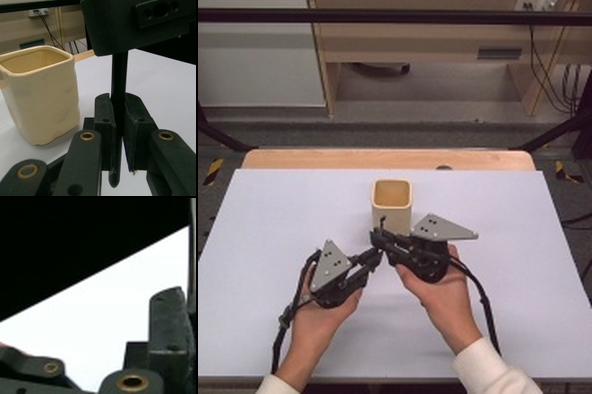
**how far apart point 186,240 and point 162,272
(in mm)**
About 90 millimeters

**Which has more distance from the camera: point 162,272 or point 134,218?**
Point 134,218

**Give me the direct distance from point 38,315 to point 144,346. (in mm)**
About 398 millimeters

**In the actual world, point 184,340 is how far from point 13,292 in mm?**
About 1091 millimeters

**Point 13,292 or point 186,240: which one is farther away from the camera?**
Point 13,292

